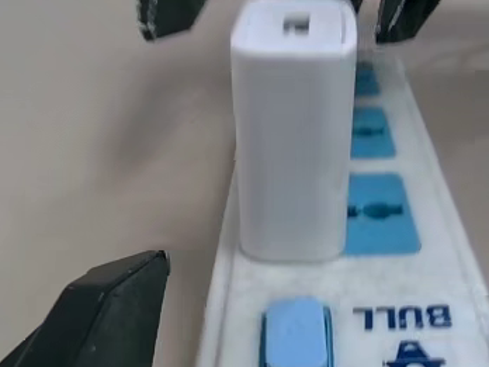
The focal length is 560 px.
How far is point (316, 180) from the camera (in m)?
0.12
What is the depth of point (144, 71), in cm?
27.7
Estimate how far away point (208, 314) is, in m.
0.12
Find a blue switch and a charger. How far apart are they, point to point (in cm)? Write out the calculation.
Blue switch: at (297, 345), depth ≈ 10.6 cm
Charger: at (292, 128), depth ≈ 11.0 cm
Gap in the image plane ≈ 4.2 cm
Depth gap = 11.0 − 10.6 = 0.4 cm
Straight-line distance = √(gap in the image plane² + depth gap²) = √(4.2² + 0.4²) = 4.2 cm
